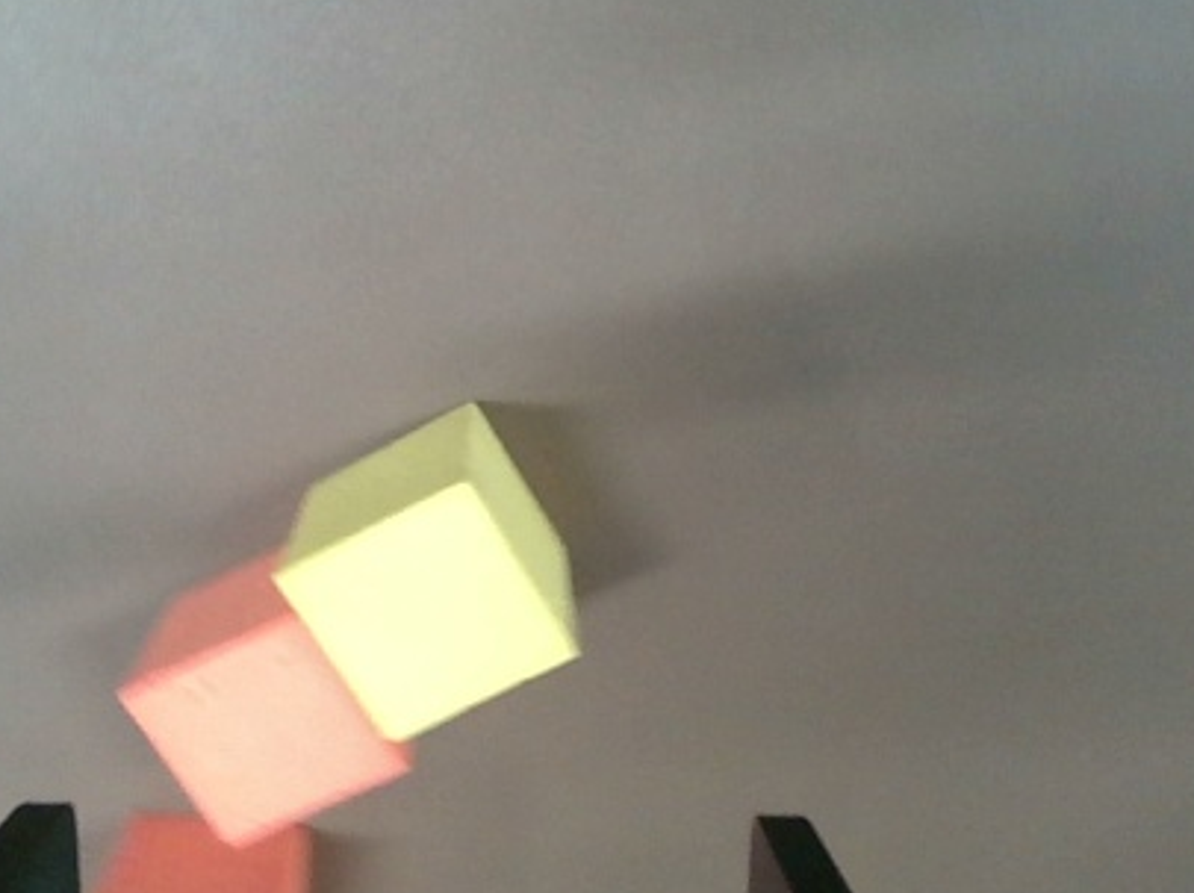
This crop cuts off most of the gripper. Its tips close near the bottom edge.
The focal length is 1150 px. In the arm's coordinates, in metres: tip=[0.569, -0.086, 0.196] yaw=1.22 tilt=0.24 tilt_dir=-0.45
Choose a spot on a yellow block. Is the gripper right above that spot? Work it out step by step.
Yellow block: at (426, 573)
Going straight down, the gripper lands at: (459, 509)
Error right in the picture ≈ -0.009 m
Error up in the picture ≈ -0.018 m
Picture right, in the arm's axes = (cos(yaw), sin(yaw)) = (cos(1.22), sin(1.22)) = (0.344, 0.939)
Picture up, in the arm's axes = (-sin(yaw), cos(yaw)) = (-0.939, 0.344)
Move = error right * picture right + error up * picture up = -0.009 * (0.344, 0.939) + (-0.018) * (-0.939, 0.344) = (0.014, -0.015) m
Target = tip + move = (0.569, -0.086) + (0.014, -0.015) = (0.583, -0.101) m
Distance to move = sqrt(0.014^2 + (-0.015)^2) = 0.021 m
Lined up (within 0.02 m)? 0.021 >= 0.02, so no
